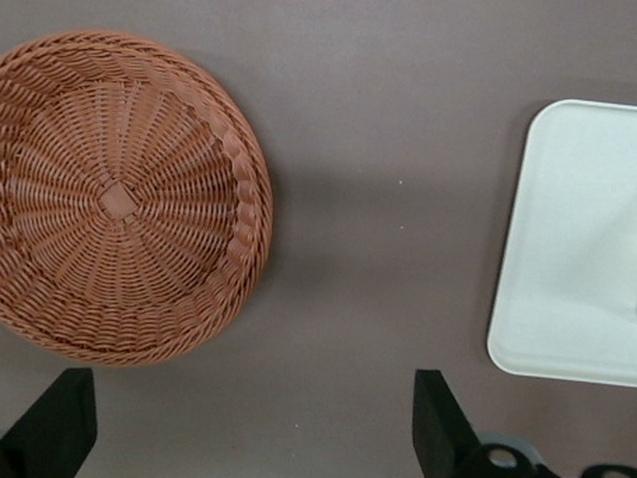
The distance from the camera to the basket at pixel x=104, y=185 is 50.0 centimeters.
The off-center distance of the basket from the gripper centerline is 16.6 centimeters to the left.
